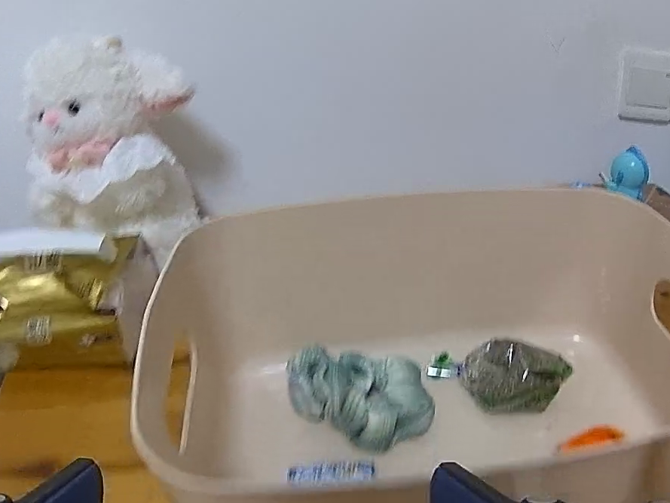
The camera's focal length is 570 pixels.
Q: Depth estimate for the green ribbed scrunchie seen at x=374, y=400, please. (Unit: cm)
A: 33.0
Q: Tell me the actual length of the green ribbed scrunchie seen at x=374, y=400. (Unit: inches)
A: 3.6
